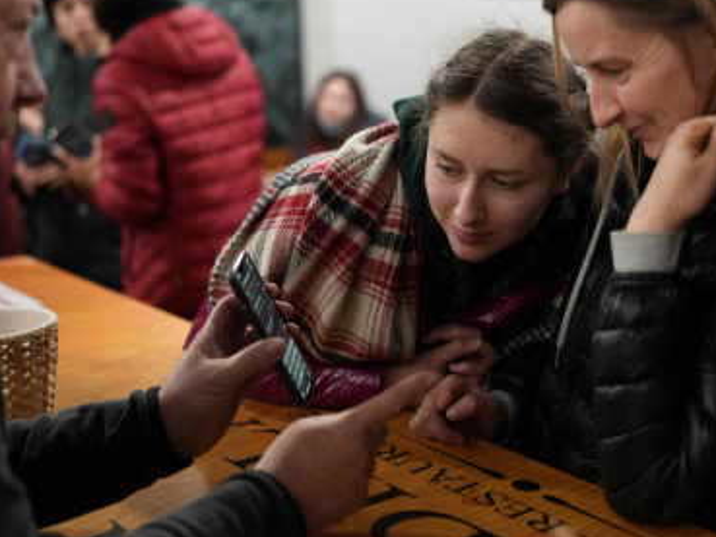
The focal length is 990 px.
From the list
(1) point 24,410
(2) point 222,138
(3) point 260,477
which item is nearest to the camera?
(3) point 260,477

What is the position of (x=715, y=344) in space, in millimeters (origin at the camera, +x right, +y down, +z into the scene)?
(390, 83, 1056)

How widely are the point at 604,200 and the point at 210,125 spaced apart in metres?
1.72

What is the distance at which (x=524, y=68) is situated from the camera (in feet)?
4.58

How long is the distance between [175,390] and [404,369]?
44 cm

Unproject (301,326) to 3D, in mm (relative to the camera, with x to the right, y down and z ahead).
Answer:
(-85, 89, 1542)

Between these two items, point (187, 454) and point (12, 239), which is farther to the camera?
point (12, 239)

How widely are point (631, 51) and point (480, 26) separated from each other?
1.40ft

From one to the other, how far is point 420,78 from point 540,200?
137 inches

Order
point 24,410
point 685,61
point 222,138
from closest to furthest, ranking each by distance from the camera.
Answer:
point 685,61
point 24,410
point 222,138

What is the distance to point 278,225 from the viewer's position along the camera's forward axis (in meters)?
1.53

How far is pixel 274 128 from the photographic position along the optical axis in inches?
191

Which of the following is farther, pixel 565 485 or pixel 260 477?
pixel 565 485

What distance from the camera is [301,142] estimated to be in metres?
4.87

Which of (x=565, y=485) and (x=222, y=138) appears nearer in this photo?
(x=565, y=485)

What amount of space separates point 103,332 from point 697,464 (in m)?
1.23

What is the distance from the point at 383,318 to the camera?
151 centimetres

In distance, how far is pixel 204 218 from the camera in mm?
2902

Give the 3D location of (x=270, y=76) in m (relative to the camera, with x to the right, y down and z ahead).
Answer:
(-0.41, -0.91, 4.76)

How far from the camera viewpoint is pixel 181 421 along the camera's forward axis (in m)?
1.17

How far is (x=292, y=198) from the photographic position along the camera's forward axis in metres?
1.55

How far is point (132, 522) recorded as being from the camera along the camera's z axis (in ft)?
3.65

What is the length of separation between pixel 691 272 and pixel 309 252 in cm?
60
